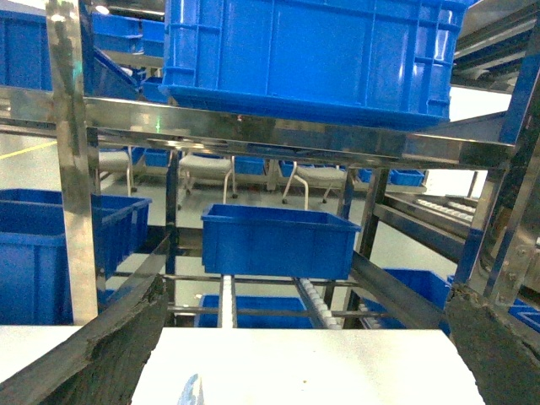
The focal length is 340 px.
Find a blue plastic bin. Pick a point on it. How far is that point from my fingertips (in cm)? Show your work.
Where the fingertips would meet: pixel (307, 286), depth ≈ 10.1 cm
Blue plastic bin: pixel (259, 240), depth ≈ 99.4 cm
Ahead = object depth - fingertip depth = 99.4 - 10.1 = 89.3 cm
Right of the fingertips ≈ -6.1 cm
Down from the fingertips ≈ 6.8 cm
Distance = √(ahead² + right² + down²) = √(89.3² + (-6.1)² + 6.8²) = 89.8 cm
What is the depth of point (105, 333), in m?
0.07
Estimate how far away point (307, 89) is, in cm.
45.5
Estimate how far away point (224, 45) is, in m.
0.43
